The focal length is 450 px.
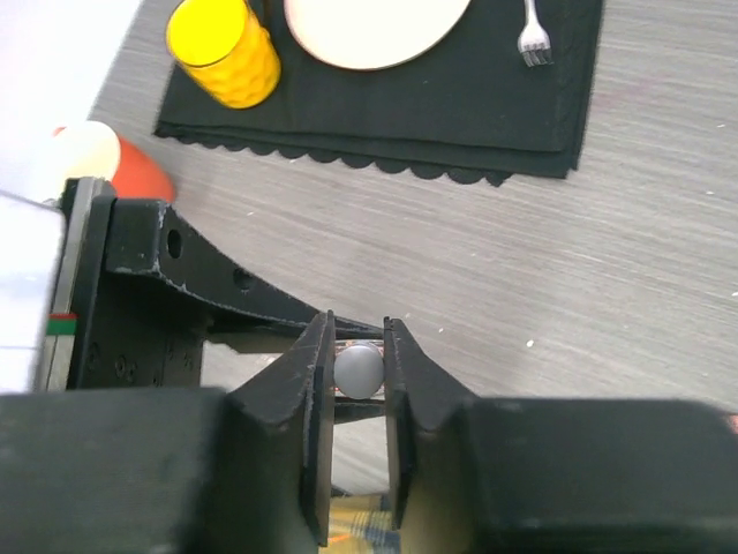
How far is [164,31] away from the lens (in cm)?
55.9

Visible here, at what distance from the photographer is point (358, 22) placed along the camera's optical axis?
0.487 m

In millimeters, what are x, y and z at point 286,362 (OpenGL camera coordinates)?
(-19, -19, -102)

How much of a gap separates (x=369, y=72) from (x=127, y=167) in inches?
10.30

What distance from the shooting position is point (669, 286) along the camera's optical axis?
388 millimetres

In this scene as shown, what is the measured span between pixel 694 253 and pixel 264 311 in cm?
39.7

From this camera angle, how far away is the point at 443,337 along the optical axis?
421 mm

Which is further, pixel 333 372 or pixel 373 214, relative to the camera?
pixel 373 214

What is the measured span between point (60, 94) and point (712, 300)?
0.752 m

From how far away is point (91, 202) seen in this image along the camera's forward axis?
11.0 cm

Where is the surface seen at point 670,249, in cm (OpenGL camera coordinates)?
(26.3, 2.3, -39.2)

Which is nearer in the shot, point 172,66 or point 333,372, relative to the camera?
point 333,372

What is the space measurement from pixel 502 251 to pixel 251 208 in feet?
0.869

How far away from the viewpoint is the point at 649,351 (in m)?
0.382

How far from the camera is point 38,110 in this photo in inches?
21.69

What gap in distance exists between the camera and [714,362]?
1.215 feet

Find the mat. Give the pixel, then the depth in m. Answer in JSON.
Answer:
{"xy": [484, 104], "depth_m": 0.443}
